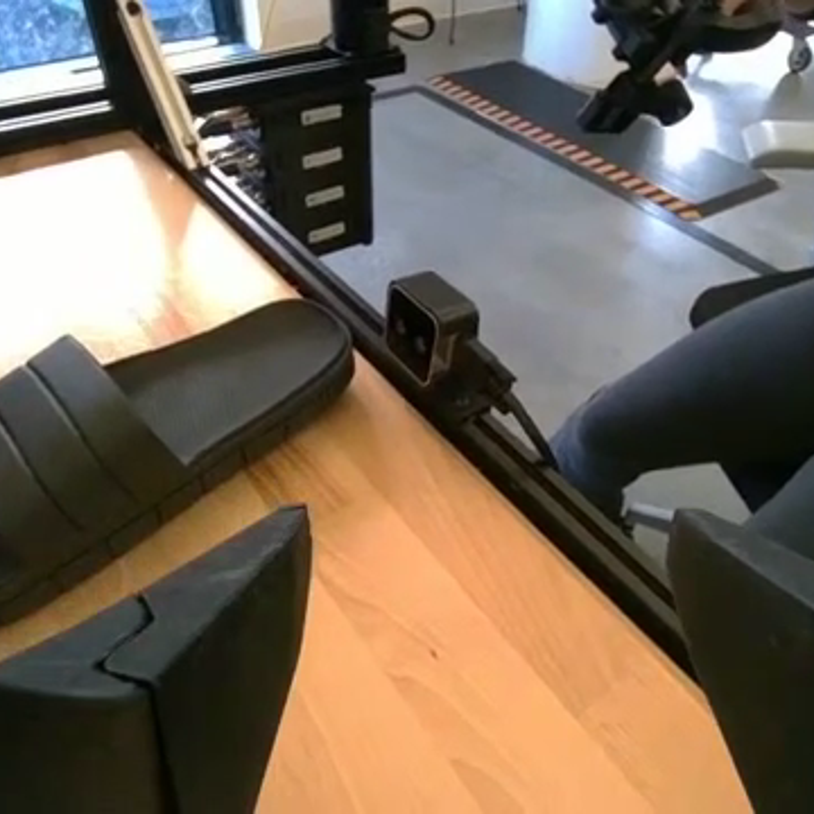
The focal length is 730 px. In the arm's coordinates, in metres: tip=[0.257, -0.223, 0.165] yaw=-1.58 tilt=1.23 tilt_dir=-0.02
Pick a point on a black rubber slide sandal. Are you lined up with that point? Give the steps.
Black rubber slide sandal: at (89, 448)
Spot straight below the gripper: below the picture
Gap right in the picture ~ -0.141 m
Gap up in the picture ~ 0.139 m
Picture right, in the arm's axes = (cos(yaw), sin(yaw)) = (cos(-1.58), sin(-1.58)) = (-0.009, -1.000)
Picture up, in the arm's axes = (-sin(yaw), cos(yaw)) = (1.000, -0.009)
Move = gap right * picture right + gap up * picture up = -0.141 * (-0.009, -1.000) + 0.139 * (1.000, -0.009) = (0.140, 0.140) m
Target = tip + move = (0.257, -0.223) + (0.140, 0.140) = (0.397, -0.083) m
Length of the move = sqrt(0.140**2 + 0.140**2) = 0.198 m
Lined up (within 0.02 m)? 0.198 >= 0.02, so no
